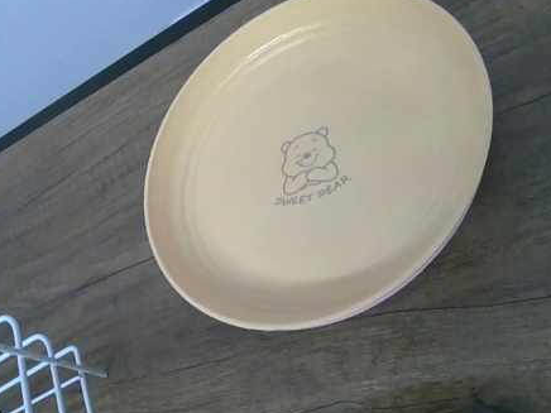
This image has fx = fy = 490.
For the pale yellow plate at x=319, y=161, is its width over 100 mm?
yes

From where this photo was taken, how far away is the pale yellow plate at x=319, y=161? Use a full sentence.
Relative to the camera, the pale yellow plate at x=319, y=161 sits at a depth of 28 cm.

